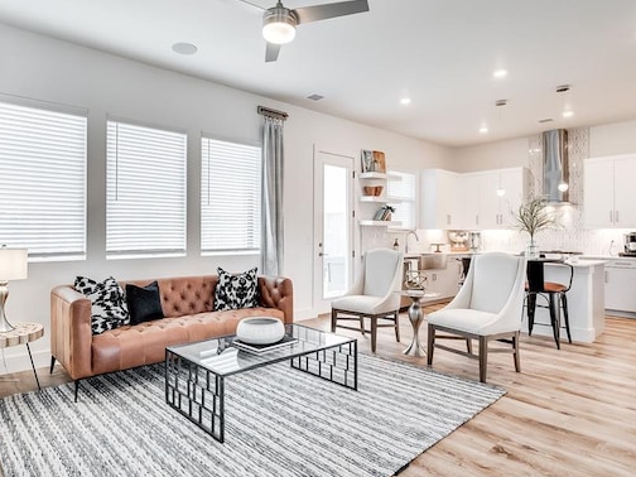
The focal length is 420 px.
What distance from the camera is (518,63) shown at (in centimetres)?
437

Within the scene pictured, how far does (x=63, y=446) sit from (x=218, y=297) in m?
2.07

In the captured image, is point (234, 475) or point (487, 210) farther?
point (487, 210)

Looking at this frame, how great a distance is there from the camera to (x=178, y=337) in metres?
3.57

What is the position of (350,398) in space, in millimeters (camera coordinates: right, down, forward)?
(239, 1186, 3170)

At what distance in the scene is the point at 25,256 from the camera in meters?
3.09

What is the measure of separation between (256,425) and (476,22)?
11.6 ft

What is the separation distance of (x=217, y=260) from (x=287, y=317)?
1.19 m

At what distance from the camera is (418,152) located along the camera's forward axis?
7968 mm

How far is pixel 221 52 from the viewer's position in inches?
160

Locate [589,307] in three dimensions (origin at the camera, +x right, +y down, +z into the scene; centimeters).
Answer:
(307, 77, 481)

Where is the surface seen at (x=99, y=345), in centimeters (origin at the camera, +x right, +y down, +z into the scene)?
(-164, 80, 317)

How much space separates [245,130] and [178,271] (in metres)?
1.92

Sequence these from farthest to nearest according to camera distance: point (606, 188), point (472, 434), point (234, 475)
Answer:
point (606, 188) → point (472, 434) → point (234, 475)

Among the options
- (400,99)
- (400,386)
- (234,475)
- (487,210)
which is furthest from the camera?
(487,210)

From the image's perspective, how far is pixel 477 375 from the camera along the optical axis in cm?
372

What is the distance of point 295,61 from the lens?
4.28m

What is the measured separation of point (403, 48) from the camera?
13.1ft

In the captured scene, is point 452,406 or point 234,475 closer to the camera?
point 234,475

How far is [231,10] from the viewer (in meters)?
3.28

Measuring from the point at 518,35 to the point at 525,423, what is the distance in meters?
3.20

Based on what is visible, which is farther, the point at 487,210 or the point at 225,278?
the point at 487,210

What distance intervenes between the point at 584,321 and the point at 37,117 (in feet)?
19.7
